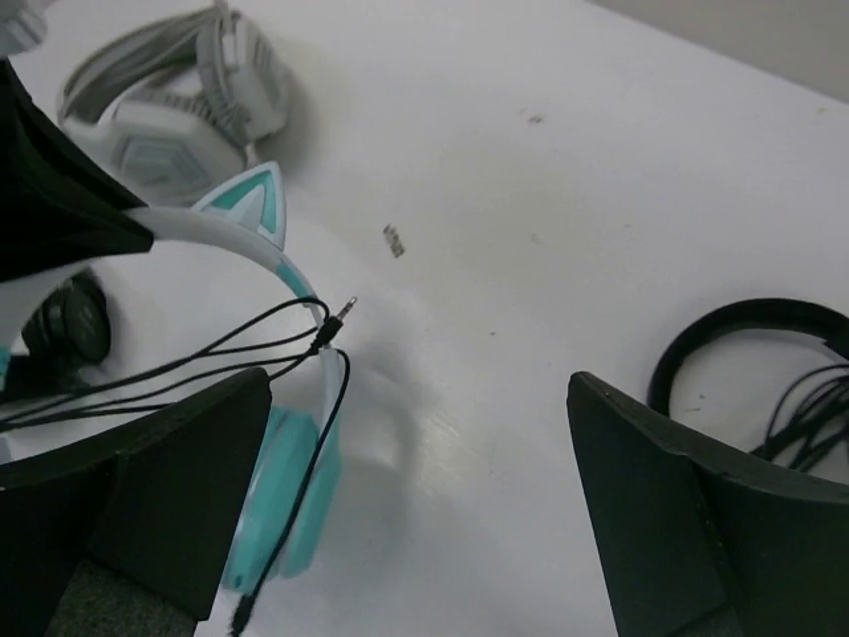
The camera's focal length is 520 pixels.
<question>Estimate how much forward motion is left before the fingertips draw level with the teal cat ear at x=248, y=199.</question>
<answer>146 millimetres</answer>
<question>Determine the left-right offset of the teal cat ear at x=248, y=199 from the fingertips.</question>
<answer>left by 96 millimetres</answer>
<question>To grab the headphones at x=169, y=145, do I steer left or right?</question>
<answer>left</answer>
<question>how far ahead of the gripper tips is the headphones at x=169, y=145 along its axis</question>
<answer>274 millimetres</answer>
